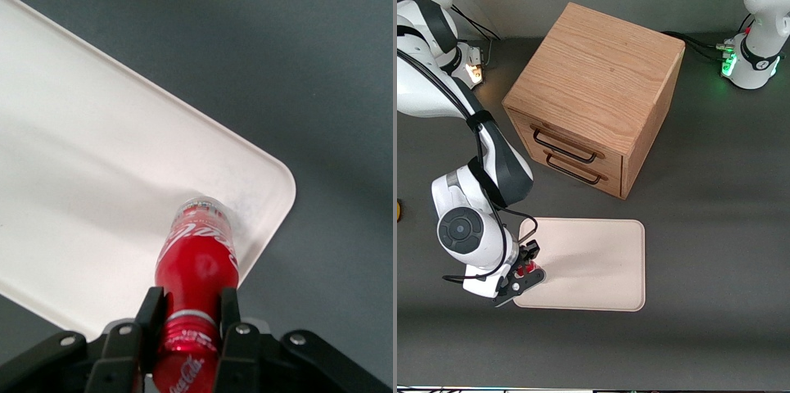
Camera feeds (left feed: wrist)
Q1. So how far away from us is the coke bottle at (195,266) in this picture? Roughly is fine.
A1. 162 mm

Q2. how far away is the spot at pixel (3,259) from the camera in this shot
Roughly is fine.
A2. 341 mm

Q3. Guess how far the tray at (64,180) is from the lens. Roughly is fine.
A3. 326 mm

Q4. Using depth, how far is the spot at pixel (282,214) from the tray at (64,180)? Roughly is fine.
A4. 224 mm

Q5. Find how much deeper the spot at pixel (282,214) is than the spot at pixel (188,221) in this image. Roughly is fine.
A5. 105 mm

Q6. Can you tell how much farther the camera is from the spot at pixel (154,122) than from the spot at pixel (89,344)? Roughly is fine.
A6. 204 mm

